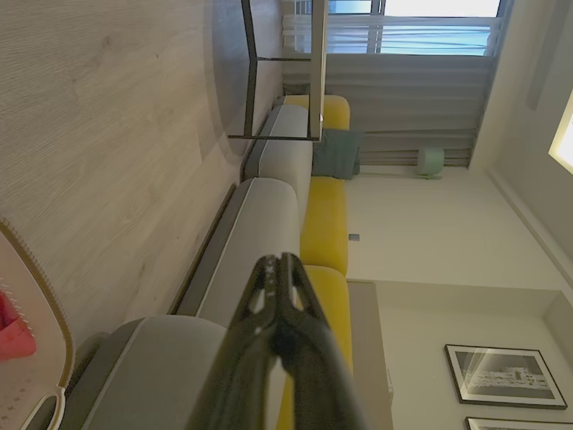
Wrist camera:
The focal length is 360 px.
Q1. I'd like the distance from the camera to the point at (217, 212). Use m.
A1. 1.67 m

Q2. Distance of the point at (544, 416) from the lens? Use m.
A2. 2.17 m

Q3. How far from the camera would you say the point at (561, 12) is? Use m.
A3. 3.19 m

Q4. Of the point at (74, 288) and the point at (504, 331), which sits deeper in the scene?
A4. the point at (504, 331)

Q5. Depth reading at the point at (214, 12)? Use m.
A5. 1.50 m

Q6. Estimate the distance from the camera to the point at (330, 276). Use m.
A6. 2.20 m

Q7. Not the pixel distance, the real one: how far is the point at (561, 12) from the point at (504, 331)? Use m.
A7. 2.92 m

